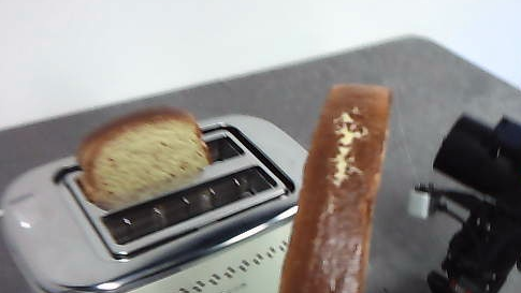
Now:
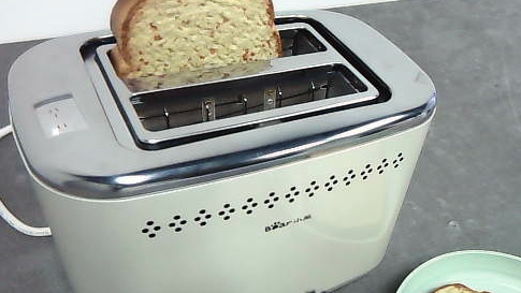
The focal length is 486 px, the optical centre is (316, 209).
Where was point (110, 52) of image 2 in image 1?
[78, 180]
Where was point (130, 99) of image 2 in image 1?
[100, 218]
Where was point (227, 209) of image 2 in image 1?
[182, 292]
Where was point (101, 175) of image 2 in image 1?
[88, 285]
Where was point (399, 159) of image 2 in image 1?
hidden
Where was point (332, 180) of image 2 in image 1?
[258, 257]
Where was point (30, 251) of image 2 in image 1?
out of view
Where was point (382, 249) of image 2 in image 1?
out of view
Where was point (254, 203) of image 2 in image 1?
[202, 284]
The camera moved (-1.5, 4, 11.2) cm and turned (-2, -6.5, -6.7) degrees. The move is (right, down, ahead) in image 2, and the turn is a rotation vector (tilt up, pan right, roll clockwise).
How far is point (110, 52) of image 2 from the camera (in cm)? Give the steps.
Match in image 1: (78, 180)
Lens distortion: small
With the camera's turn undone = (78, 180) rotated by (2, 6.5, 6.7) degrees = (148, 141)
Disparity in y = 141 - 52 = 89 px
Pixels from centre = 141 - 209 = -68 px
Depth = (focal length × move down - pixels from centre × move ahead) / disparity = (486 × 4 - (-68) × 11.2) / 89 = (1944 - (-761.6)) / 89 = 2705.6 / 89 = 30.4 cm
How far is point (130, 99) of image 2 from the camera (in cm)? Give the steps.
Match in image 1: (100, 218)
Lens distortion: small
With the camera's turn undone = (100, 218) rotated by (2, 6.5, 6.7) degrees = (164, 180)
Disparity in y = 180 - 99 = 81 px
Pixels from centre = 180 - 209 = -29 px
Depth = (focal length × move down - pixels from centre × move ahead) / disparity = (486 × 4 - (-29) × 11.2) / 81 = (1944 - (-324.8)) / 81 = 2268.8 / 81 = 28.0 cm
